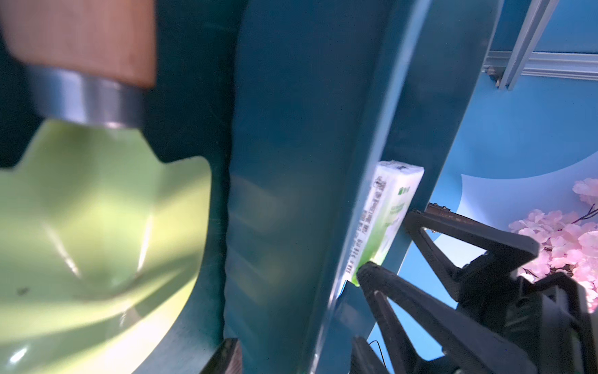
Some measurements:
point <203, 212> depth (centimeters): 9
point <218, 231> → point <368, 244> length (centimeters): 10
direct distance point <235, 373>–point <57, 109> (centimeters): 9
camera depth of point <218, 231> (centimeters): 11
